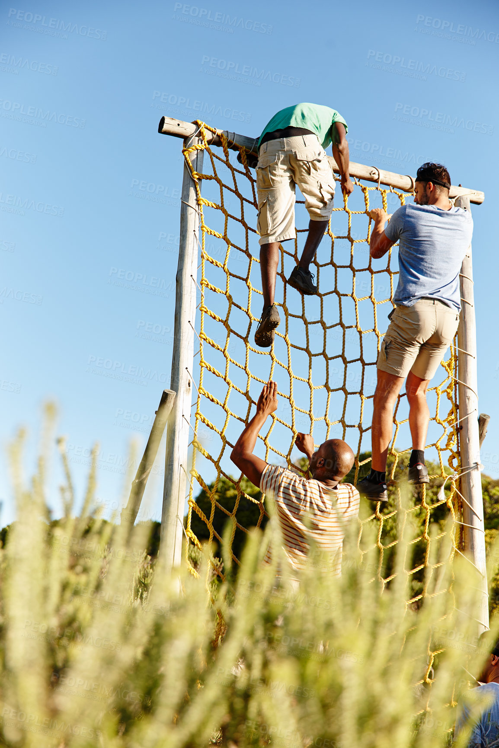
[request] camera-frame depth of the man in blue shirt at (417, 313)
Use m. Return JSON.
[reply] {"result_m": 4.27}
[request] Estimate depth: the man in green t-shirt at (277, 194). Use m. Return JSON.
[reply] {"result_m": 4.43}
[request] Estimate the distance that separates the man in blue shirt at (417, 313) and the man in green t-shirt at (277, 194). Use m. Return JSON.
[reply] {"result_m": 0.98}
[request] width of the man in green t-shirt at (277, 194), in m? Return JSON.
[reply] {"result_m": 0.50}
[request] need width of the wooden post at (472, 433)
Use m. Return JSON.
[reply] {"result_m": 0.11}
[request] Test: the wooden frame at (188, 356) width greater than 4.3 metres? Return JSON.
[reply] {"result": false}
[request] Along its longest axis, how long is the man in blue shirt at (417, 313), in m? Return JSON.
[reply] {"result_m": 1.75}
